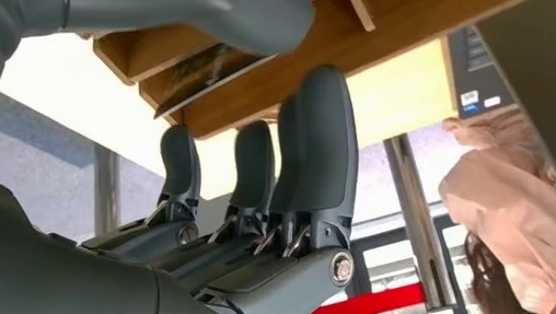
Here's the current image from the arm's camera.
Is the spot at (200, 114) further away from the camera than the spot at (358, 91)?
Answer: No
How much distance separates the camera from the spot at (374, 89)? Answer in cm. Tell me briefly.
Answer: Roughly 45.3 cm from the viewpoint.
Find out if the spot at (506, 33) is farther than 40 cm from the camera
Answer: No
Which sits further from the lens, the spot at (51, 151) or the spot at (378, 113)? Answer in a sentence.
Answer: The spot at (51, 151) is farther.
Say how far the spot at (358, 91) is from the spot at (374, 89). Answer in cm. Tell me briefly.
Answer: Roughly 1.6 cm in a straight line.
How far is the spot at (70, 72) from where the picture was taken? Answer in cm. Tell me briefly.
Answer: Roughly 36.4 cm from the viewpoint.
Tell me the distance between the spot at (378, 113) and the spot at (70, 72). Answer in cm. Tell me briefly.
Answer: Approximately 29.4 cm.
